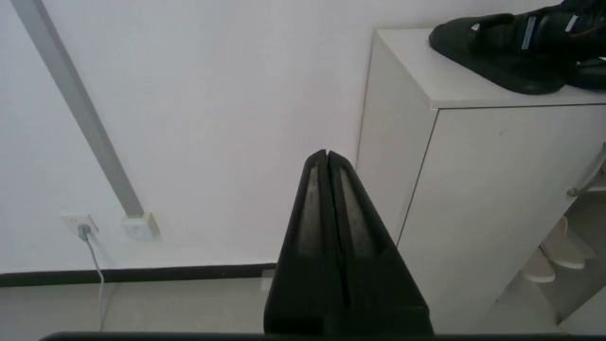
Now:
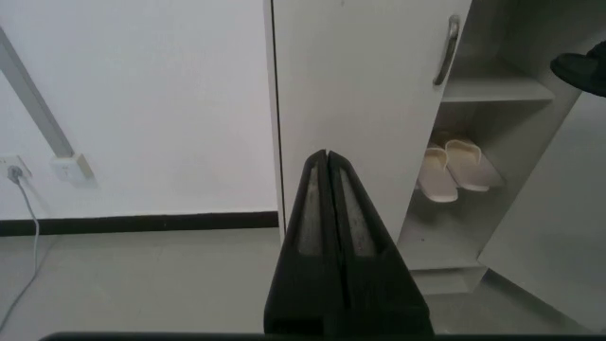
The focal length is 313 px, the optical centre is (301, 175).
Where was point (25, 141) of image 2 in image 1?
[98, 203]
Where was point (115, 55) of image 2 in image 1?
[200, 128]
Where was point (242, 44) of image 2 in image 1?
[332, 118]
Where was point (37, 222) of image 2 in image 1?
[100, 272]
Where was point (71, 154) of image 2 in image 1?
[141, 214]
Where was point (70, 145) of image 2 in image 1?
[141, 205]
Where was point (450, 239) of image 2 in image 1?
[524, 298]
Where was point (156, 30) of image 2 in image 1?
[246, 105]
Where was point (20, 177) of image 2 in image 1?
[88, 234]
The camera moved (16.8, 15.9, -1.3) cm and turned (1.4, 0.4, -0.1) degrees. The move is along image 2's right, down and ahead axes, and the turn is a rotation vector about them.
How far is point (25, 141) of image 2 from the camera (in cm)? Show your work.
In image 1: (98, 203)
Lens distortion: small
Without the rotation = (98, 203) rotated by (-1.4, -0.4, 0.1) degrees = (94, 211)
Disparity in y = 211 - 141 = 70 px
Pixels from centre = 211 - 175 = 36 px
Depth = (focal length * move down - pixels from centre * move ahead) / disparity = (313 * 15.9 - 36 * (-1.3)) / 70 = (4976.7 - (-46.8)) / 70 = 5023.5 / 70 = 71.8 cm
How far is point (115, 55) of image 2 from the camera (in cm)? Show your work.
In image 1: (200, 128)
Lens distortion: small
Without the rotation = (200, 128) rotated by (-1.4, -0.4, 0.1) degrees = (198, 136)
Disparity in x = 198 - 115 = 83 px
Pixels from centre = 198 - 301 = -103 px
Depth = (focal length * move right - pixels from centre * move ahead) / disparity = (313 * 16.8 - (-103) * (-1.3)) / 83 = (5258.4 - 133.9) / 83 = 5124.5 / 83 = 61.7 cm
